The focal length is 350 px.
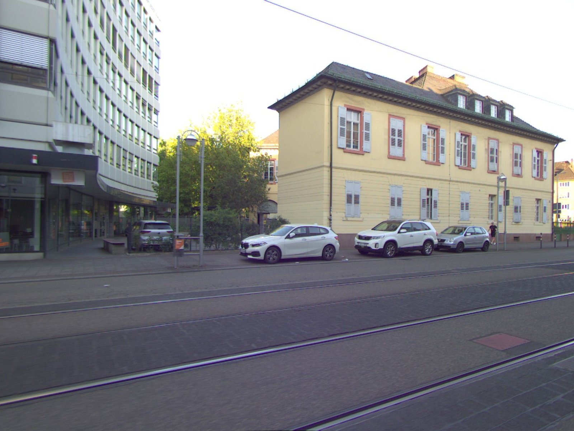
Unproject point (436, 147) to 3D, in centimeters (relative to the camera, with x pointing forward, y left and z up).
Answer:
(2443, -1029, 450)

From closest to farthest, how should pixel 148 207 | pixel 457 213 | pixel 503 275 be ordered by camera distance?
pixel 503 275 → pixel 457 213 → pixel 148 207

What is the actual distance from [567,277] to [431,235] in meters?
8.69

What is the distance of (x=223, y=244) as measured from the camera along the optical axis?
55.6ft

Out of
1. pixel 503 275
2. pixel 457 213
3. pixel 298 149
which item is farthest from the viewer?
pixel 457 213

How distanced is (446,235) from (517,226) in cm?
1474

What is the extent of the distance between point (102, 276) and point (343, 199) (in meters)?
13.6

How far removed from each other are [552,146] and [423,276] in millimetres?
31662

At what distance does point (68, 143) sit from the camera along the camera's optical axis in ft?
40.9

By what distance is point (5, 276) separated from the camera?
952 centimetres

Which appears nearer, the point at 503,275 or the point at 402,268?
the point at 503,275

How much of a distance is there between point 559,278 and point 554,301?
131 inches

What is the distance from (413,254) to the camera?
16.9 metres

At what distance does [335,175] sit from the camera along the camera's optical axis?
65.6 ft

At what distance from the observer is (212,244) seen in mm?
16973

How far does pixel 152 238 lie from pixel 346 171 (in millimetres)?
11070

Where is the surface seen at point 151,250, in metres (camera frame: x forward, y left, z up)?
(15.25, 5.84, -1.45)

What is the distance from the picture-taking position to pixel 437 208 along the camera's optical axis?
960 inches

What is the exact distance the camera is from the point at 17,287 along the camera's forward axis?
26.4 ft

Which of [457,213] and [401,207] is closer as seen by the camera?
[401,207]

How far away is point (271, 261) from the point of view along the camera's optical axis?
13.4m

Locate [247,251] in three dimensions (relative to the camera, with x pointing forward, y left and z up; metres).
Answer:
(13.25, 1.48, -1.30)

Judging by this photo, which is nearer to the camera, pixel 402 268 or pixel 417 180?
pixel 402 268
